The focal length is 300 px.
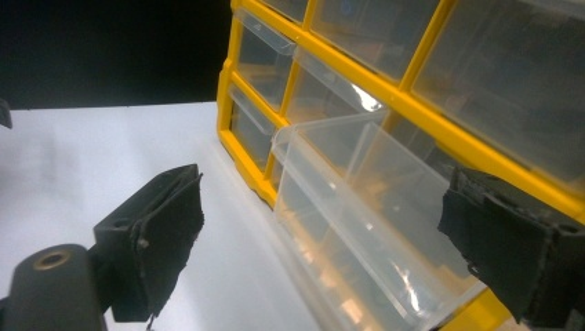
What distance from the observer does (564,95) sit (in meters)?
0.15

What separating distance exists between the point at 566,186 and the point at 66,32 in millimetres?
548

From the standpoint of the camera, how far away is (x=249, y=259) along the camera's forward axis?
0.33 m

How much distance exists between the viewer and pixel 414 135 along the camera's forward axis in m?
0.21

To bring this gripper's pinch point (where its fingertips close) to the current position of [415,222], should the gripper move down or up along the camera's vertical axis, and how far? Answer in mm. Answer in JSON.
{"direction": "down", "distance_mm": 36}

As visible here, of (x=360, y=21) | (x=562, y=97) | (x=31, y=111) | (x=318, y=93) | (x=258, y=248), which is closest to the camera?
(x=562, y=97)

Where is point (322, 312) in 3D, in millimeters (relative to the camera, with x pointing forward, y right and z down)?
(298, 30, 147)

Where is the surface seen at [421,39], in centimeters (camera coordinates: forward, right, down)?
(19.7, 8.5, -8.3)

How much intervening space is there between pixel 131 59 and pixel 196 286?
36.7 cm

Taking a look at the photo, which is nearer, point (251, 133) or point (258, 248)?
point (258, 248)

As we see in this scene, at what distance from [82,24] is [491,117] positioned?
19.59 inches

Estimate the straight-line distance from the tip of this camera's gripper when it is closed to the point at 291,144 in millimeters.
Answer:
65

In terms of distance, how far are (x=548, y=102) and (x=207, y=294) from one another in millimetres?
294

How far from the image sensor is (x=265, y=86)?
1.172 feet

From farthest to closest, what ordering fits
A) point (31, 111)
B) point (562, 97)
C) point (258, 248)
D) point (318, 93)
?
point (31, 111) > point (258, 248) > point (318, 93) > point (562, 97)

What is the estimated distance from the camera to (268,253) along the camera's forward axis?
338mm

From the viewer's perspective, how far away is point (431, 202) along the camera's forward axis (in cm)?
20.7

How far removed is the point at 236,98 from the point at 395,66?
0.23 m

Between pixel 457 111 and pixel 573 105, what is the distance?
54mm

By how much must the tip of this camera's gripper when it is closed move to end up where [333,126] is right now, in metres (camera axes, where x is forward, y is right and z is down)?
(0.084, 0.018, -0.032)

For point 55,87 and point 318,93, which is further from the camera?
point 55,87

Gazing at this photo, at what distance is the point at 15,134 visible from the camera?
385 millimetres

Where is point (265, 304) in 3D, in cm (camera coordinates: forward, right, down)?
(29.1, -2.6, 13.6)

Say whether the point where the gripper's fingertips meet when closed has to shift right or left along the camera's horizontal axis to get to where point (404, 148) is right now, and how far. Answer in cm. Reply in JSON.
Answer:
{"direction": "right", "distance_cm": 7.1}

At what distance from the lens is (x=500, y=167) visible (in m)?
0.17

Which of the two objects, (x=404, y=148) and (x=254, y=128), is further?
(x=254, y=128)

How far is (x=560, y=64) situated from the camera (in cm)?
14.5
